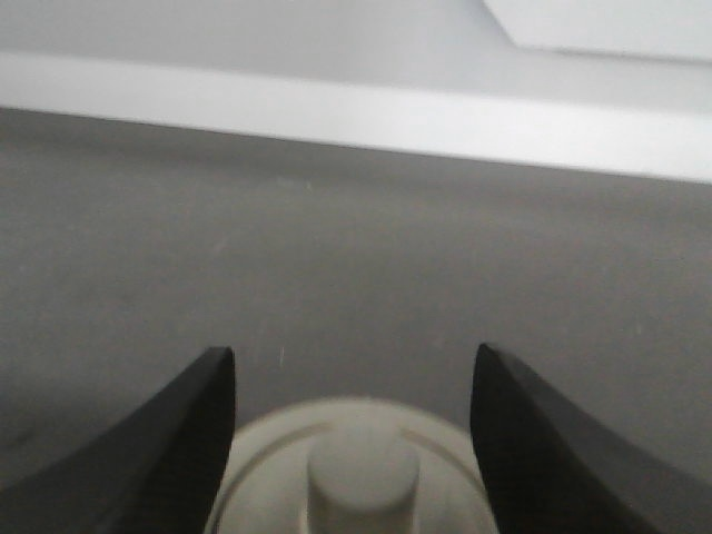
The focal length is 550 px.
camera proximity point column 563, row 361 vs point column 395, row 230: point column 563, row 361
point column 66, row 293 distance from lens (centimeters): 33
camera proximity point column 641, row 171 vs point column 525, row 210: point column 525, row 210
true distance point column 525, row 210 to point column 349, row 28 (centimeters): 27
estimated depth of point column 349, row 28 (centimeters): 59
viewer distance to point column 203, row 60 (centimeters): 63
